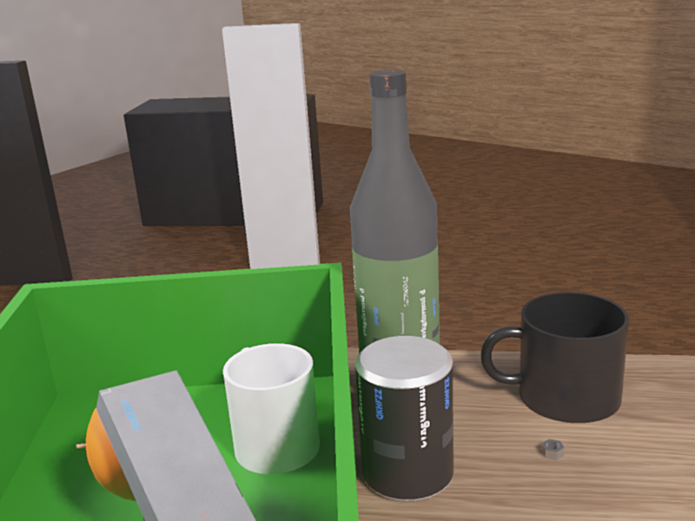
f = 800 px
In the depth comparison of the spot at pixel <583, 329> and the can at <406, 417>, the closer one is the can at <406, 417>.
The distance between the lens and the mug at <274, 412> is 636 mm.
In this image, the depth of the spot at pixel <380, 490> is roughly 623 mm.
